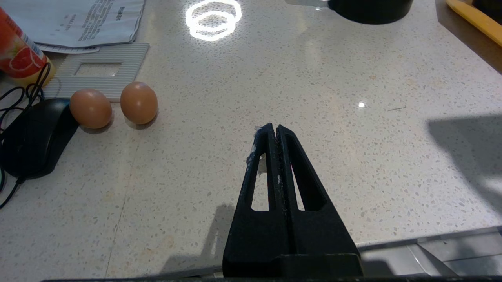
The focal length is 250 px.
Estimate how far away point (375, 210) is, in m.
0.253
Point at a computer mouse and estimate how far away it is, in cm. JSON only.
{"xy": [37, 135], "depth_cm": 30.0}
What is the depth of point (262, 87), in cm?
35.2
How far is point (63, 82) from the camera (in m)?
0.386
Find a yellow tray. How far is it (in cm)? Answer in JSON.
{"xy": [471, 14], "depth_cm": 38.2}
